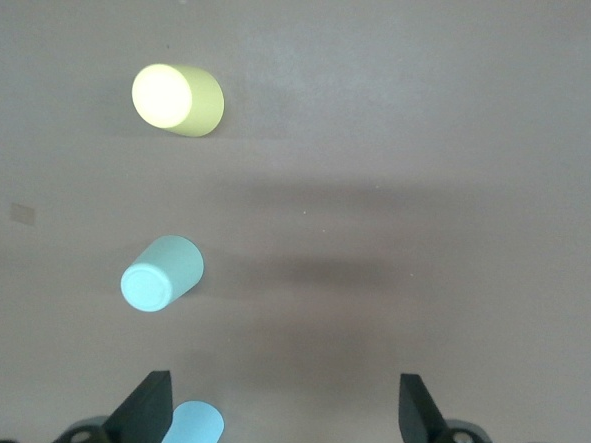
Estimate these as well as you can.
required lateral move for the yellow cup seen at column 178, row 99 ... left
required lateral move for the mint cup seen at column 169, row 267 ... left
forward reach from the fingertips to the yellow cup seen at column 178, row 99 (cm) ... 21.2
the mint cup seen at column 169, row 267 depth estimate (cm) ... 42.2
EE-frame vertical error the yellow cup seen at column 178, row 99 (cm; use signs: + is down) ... -16.7
